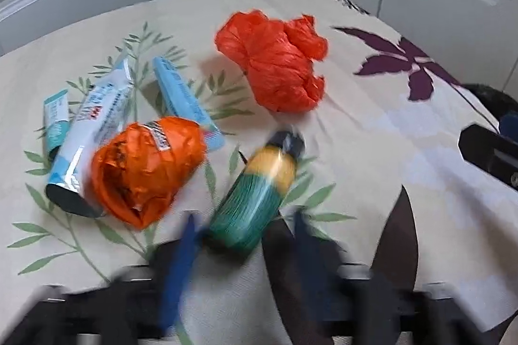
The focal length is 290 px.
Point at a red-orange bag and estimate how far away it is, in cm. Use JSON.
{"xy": [272, 51], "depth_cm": 16.0}
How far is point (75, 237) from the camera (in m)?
0.126
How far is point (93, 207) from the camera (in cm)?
12.6
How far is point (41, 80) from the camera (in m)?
0.225
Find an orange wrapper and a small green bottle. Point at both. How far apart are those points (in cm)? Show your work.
Orange wrapper: pixel (138, 173), depth ≈ 11.3 cm
Small green bottle: pixel (254, 199), depth ≈ 11.8 cm
Gap across the image ≈ 4.8 cm
Depth gap = 11.8 - 11.3 = 0.5 cm
Straight-line distance = √(gap across the image² + depth gap²) = √(4.8² + 0.5²) = 4.8 cm
